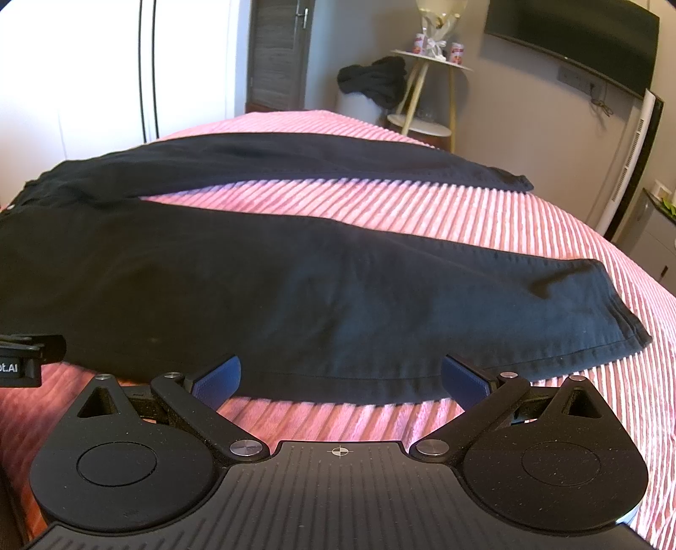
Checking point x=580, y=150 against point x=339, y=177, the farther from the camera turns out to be point x=580, y=150.
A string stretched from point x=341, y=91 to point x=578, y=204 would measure 1.56 m.
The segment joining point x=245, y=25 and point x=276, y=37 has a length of 1.45 m.
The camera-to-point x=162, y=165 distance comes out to 0.35 m.
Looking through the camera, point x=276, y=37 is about 2.10 m away.
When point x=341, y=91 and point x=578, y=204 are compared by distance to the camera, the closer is point x=578, y=204.
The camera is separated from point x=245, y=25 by 1.04 m.
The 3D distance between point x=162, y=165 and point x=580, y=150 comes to 1.87 m.
